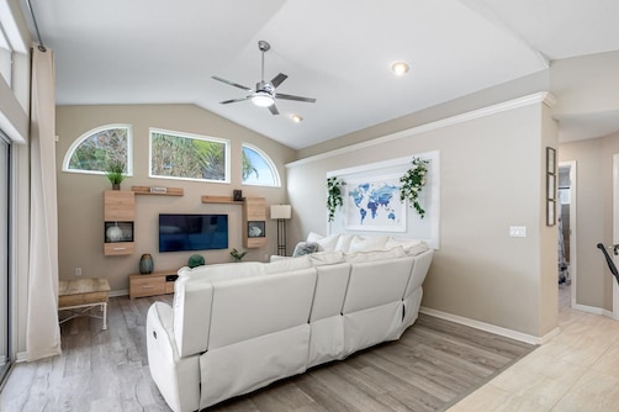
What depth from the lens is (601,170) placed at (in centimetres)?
403

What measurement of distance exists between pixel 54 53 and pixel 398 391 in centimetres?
467

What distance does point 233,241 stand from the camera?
6907mm

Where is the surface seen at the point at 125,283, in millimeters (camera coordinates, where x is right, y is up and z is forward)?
(-3137, -1346, 5765)

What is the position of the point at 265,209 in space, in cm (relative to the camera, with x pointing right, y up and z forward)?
(-92, -9, 713)

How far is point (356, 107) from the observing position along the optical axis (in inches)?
202

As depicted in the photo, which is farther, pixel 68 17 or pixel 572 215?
pixel 572 215

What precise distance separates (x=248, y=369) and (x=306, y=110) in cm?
443

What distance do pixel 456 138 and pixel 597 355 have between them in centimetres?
271

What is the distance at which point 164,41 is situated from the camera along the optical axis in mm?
3719

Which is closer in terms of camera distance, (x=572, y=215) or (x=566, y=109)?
(x=566, y=109)

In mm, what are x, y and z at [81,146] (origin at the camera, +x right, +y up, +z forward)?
(-3690, 956, 5684)

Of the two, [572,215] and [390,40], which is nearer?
[390,40]

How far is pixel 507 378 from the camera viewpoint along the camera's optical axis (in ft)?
7.95

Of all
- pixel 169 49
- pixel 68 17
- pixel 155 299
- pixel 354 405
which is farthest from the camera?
pixel 155 299

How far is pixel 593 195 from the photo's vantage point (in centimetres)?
407

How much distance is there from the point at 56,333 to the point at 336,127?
484cm

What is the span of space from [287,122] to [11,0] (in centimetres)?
412

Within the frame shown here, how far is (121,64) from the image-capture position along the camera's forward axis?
13.6 ft

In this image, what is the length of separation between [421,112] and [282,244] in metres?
4.29

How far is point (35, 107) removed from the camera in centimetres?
327

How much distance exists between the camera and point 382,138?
504 centimetres

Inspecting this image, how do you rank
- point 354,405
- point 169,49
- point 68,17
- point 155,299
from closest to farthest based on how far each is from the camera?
1. point 354,405
2. point 68,17
3. point 169,49
4. point 155,299
